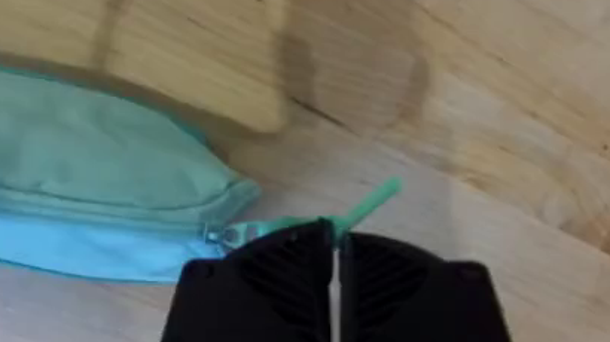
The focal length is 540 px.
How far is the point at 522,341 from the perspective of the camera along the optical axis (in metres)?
0.32

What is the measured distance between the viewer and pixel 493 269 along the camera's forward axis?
0.30m

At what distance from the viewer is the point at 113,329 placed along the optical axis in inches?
11.70

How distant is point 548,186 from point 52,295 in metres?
0.27

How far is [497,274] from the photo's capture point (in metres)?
0.30

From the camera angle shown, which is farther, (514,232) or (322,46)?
(514,232)

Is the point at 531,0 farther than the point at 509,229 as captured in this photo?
No

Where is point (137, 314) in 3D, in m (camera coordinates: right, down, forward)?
(-0.090, 0.077, 0.295)

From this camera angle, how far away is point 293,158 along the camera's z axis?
270 mm

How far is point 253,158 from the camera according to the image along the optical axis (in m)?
0.27

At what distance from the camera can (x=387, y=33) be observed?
253 mm

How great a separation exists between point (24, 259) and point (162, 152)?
0.08 meters

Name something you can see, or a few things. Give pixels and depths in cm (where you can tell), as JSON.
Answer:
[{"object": "bag", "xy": [12, 167], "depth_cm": 23.3}, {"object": "zipper slider", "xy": [226, 234]}]

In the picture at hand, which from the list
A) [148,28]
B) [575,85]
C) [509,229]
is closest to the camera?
[148,28]

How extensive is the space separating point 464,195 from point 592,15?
10.6cm

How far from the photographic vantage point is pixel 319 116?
0.867 feet

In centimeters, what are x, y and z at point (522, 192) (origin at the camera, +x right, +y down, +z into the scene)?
(11.6, 1.2, 28.5)

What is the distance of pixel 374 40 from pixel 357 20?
0.48 inches
